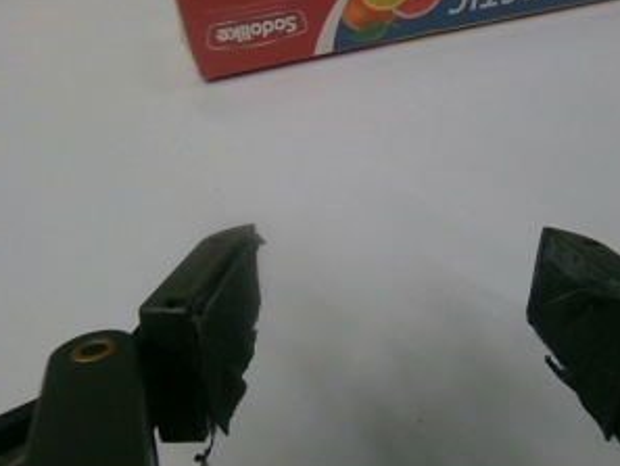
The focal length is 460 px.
closest to lens, the point at <508, 95> or the point at <149, 450>: point at <149, 450>
closest to lens, the point at <303, 222> or the point at <293, 366>: point at <293, 366>
closest to lens, the point at <161, 30> or the point at <447, 130>: point at <447, 130>
the point at <370, 172> range from camera (cm): 21.1
distance between the point at <293, 366> and the point at <447, 130> (cm): 14.0
